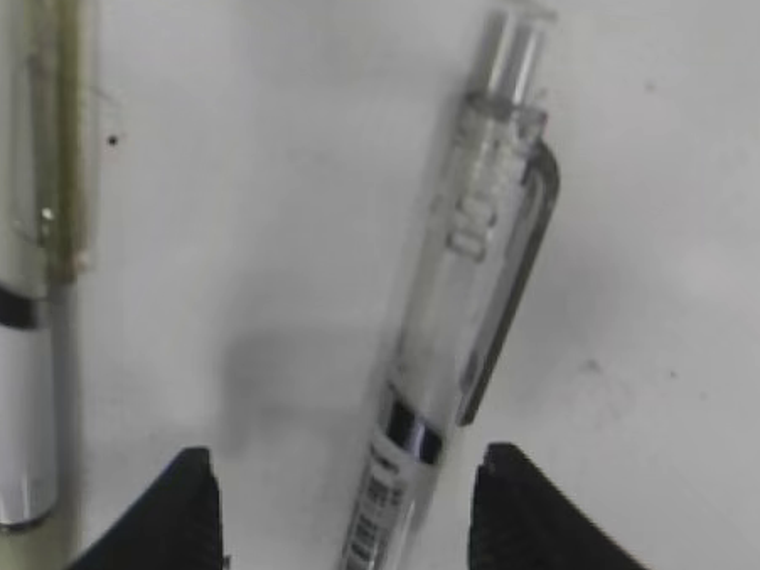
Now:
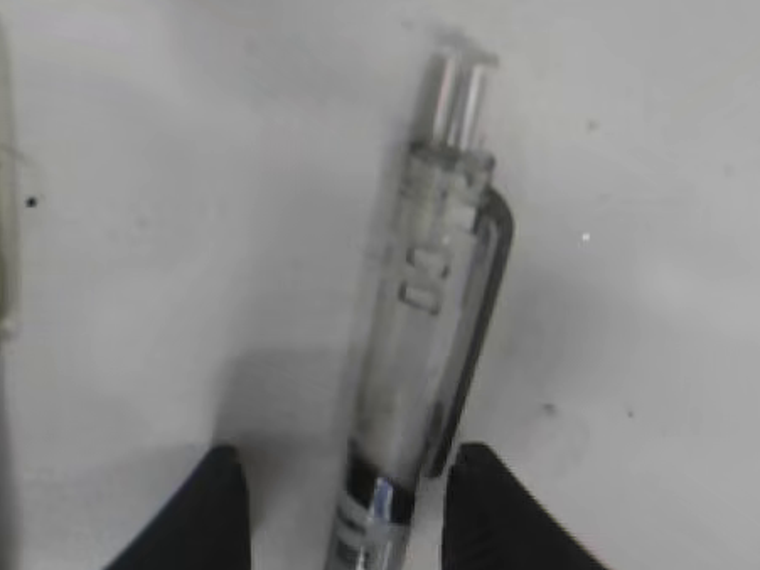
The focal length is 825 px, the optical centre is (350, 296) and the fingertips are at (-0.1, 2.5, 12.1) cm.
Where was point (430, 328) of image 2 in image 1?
[474, 275]
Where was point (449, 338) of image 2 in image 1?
[491, 285]
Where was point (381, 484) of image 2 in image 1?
[414, 424]
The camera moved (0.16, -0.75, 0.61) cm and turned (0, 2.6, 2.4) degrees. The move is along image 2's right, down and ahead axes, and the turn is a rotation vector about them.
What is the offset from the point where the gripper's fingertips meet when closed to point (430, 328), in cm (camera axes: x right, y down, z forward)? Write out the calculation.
Same point in image 1: (474, 275)
Lens distortion: small
Corrected for the turn = (474, 275) rotated by (0, -2.6, -2.4) degrees = (435, 271)
Parallax in y = 271 - 328 = -57 px
Pixels from centre = 271 - 296 = -25 px
Depth = (focal length × move down - pixels from centre × move ahead) / parallax = (825 × (-0.75) - (-25) × 0.61) / (-57) = (-618.75 - (-15.25)) / (-57) = -603.5 / (-57) = 10.6 cm
Right of the camera = (x - centre x) × depth / focal length = (430 - 350) × 10.6 / 825 = 1.0 cm
Down from the camera = (y - centre y) × depth / focal length = (328 - 296) × 10.6 / 825 = 0.4 cm
Offset = (right, down, depth) - fingertips = (1.0, 0.4, 10.6) - (-0.1, 2.5, 12.1) = (1.1, -2.1, -1.5) cm
Would the fingertips close on that exact spot? no
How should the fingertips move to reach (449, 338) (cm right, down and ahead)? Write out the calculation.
Same point in image 1: (491, 285)
Lens distortion: small
Corrected for the turn = (491, 285) rotated by (0, -2.6, -2.4) degrees = (452, 280)
Parallax in y = 280 - 338 = -58 px
Pixels from centre = 280 - 296 = -16 px
Depth = (focal length × move down - pixels from centre × move ahead) / parallax = (825 × (-0.75) - (-16) × 0.61) / (-58) = (-618.75 - (-9.76)) / (-58) = -608.99 / (-58) = 10.5 cm
Right of the camera = (x - centre x) × depth / focal length = (449 - 350) × 10.5 / 825 = 1.3 cm
Down from the camera = (y - centre y) × depth / focal length = (338 - 296) × 10.5 / 825 = 0.5 cm
Offset = (right, down, depth) - fingertips = (1.3, 0.5, 10.5) - (-0.1, 2.5, 12.1) = (1.4, -2.0, -1.6) cm
Would the fingertips close on that exact spot? no
